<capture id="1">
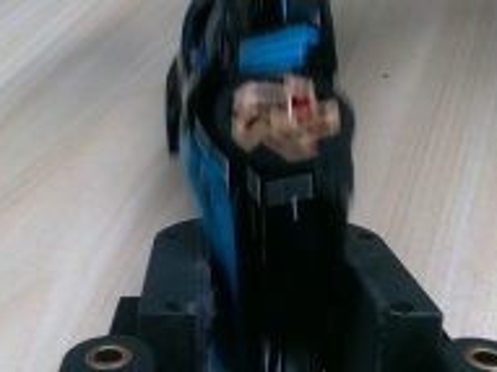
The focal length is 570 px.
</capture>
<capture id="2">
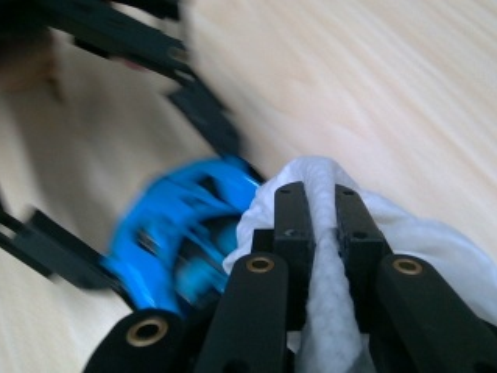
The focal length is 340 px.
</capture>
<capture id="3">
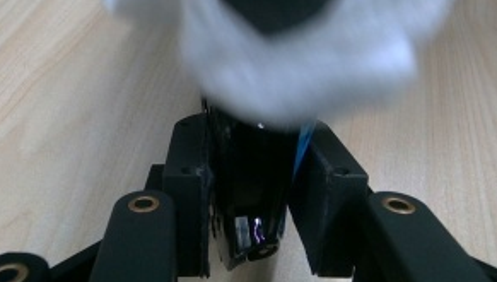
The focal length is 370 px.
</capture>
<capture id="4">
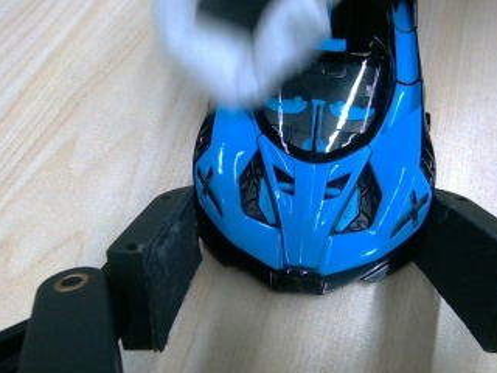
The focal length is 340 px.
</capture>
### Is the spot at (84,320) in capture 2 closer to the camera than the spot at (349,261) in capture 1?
no

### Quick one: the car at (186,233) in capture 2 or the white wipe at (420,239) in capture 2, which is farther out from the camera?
car

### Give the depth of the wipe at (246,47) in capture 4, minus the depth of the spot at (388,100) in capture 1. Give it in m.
-0.107

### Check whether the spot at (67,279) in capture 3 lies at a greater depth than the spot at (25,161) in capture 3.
no

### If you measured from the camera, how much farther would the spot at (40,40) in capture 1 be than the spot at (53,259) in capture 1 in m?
0.074

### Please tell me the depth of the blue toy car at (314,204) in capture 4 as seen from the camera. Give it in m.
0.077

